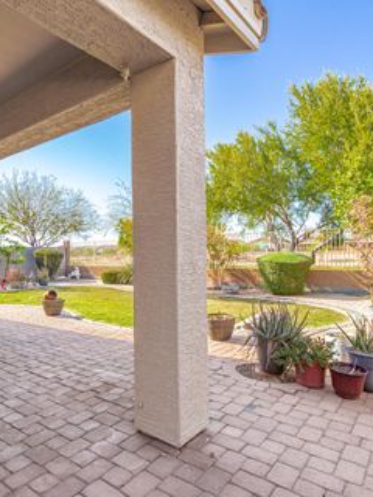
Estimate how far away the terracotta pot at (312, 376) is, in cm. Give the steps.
Endpoints: (296, 376), (325, 376)
True size ~ 31.7 cm
Size in pixels = 325 - 296 = 29 px
Focal length ~ 320 px
Depth = focal length * true size / size in pixels = 320 * 31.7 / 29 = 349.8 cm
